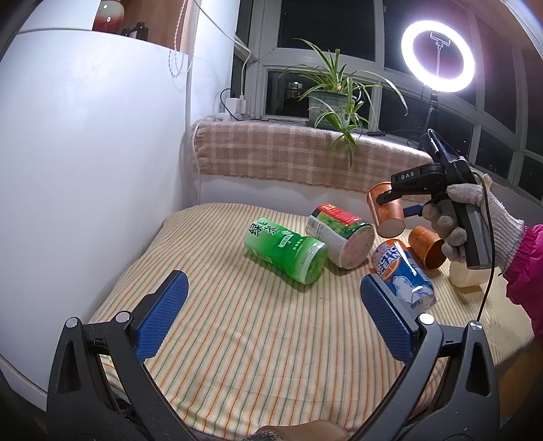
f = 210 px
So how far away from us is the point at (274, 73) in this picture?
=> I'd estimate 1027 millimetres.
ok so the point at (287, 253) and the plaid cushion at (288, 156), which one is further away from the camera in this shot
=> It would be the plaid cushion.
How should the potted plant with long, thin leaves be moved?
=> Hold the pot, not the leaves
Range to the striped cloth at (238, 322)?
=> That's 218 millimetres.
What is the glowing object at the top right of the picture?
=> A ring light
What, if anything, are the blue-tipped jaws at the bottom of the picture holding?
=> The blue-tipped jaws are open and holding nothing.
